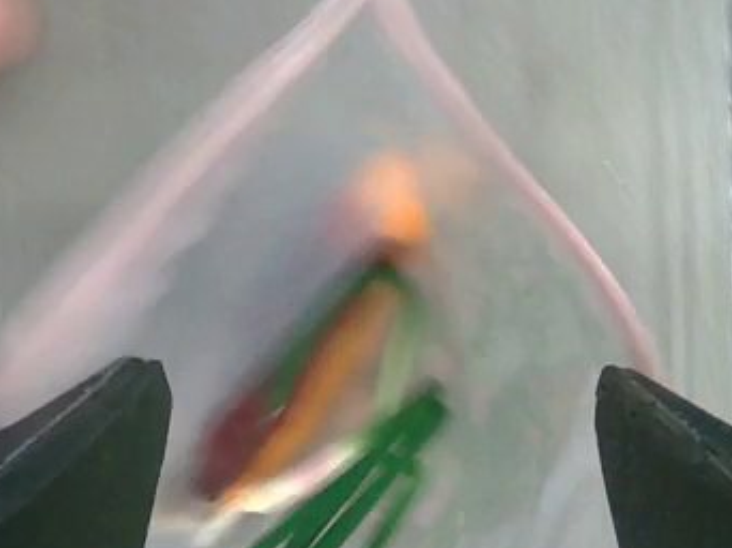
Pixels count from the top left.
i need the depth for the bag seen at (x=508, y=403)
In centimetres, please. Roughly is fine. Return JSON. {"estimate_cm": 43}
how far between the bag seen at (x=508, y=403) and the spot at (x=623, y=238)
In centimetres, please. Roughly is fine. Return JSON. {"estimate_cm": 10}
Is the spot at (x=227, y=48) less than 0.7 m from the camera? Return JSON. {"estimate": true}
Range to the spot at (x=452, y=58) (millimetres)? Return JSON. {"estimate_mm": 417}
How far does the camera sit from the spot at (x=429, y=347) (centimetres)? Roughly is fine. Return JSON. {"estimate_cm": 43}
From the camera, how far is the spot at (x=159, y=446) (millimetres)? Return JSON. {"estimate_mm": 143}
